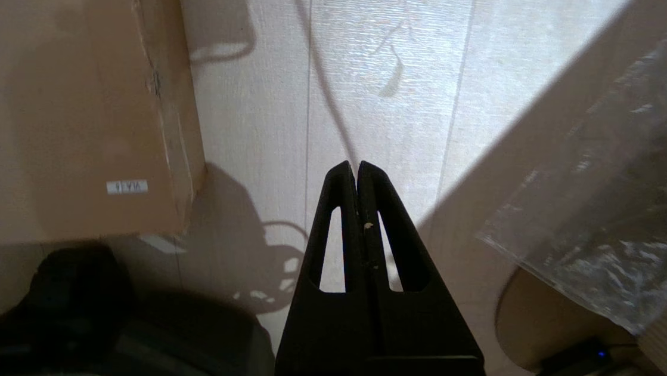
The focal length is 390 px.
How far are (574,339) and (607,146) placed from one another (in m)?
0.40

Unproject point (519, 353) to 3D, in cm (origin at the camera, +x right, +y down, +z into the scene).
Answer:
(35.5, 31.6, 73.9)

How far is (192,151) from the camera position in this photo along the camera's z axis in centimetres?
46.0

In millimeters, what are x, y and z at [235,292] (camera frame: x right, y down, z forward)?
(-160, 169, 616)

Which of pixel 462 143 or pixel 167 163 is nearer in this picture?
pixel 167 163

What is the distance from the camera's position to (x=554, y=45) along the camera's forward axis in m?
0.50

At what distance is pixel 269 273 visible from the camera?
607 millimetres

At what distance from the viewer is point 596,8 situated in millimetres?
486

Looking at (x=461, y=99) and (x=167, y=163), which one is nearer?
(x=167, y=163)

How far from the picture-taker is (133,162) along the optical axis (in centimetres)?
37.4

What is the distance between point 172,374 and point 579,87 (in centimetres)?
63.8

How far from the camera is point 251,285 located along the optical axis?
61.3 cm

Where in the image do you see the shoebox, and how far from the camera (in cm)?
(53, 102), 34.9 cm

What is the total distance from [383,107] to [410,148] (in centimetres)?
7.2

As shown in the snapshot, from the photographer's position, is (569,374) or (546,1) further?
(569,374)

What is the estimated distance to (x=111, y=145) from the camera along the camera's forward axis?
0.37 meters

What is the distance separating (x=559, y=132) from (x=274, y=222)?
43.2 centimetres

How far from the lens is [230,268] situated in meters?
0.60
